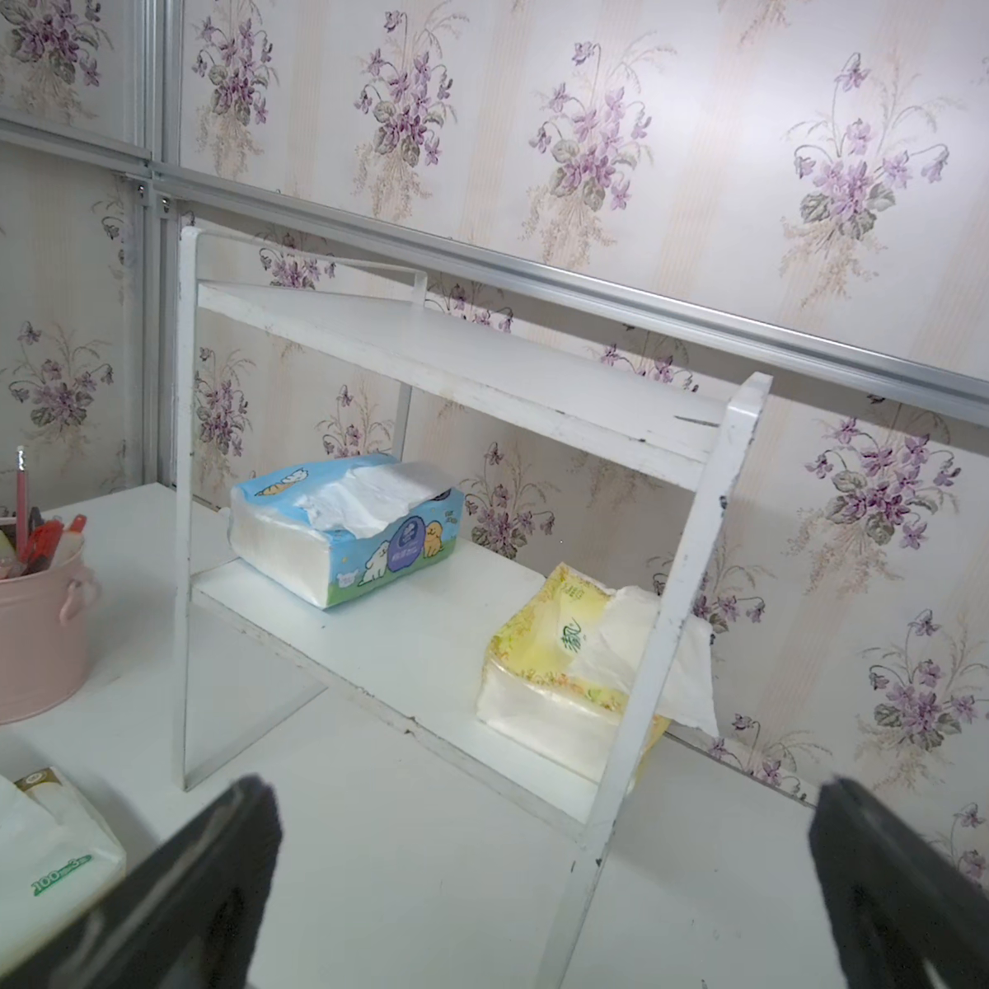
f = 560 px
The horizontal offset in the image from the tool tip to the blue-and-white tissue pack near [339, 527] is 4.9 inches to the left.
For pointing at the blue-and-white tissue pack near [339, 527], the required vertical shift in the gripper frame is down.
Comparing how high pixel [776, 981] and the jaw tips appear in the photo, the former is lower.
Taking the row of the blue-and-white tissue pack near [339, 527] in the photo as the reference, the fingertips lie below it.
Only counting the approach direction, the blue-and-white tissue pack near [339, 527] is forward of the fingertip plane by 9.3 inches.
